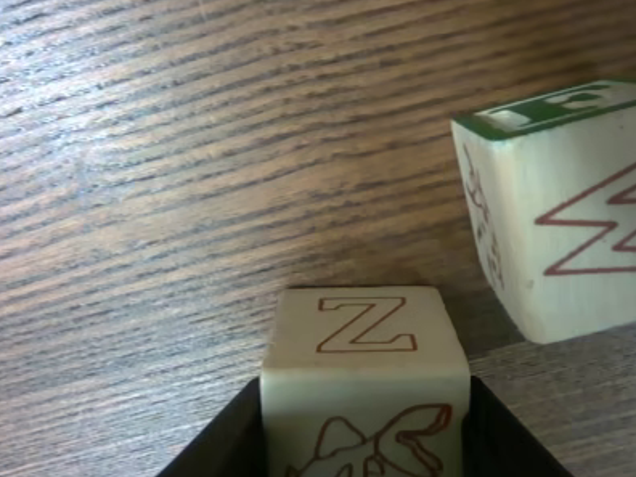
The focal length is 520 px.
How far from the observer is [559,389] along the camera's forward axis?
108 mm

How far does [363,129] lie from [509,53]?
2.9 centimetres

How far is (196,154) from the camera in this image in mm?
96

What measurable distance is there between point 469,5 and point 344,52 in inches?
0.89

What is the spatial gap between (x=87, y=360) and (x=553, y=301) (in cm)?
9.1

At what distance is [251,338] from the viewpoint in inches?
4.23

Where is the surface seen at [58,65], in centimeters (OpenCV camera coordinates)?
(-4.4, -3.0, 9.2)

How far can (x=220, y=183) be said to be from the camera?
0.097 meters

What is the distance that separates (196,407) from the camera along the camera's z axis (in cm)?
11.4

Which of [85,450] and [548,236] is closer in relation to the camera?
[548,236]

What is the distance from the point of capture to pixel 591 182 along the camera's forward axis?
0.207ft

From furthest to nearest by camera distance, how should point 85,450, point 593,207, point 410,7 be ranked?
1. point 85,450
2. point 410,7
3. point 593,207

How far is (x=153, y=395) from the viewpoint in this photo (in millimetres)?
113

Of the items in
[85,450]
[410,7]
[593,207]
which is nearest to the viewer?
[593,207]

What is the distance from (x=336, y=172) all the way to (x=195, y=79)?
0.029 m

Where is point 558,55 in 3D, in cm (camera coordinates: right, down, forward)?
(4.2, -3.2, 8.6)

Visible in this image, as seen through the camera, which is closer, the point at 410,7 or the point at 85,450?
the point at 410,7

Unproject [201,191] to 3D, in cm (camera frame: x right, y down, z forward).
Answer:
(-2.1, -0.9, 9.8)

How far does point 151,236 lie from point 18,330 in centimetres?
3.4

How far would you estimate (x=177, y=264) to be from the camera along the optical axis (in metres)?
0.103

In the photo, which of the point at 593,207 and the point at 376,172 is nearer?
the point at 593,207

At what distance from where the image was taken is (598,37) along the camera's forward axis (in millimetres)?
85
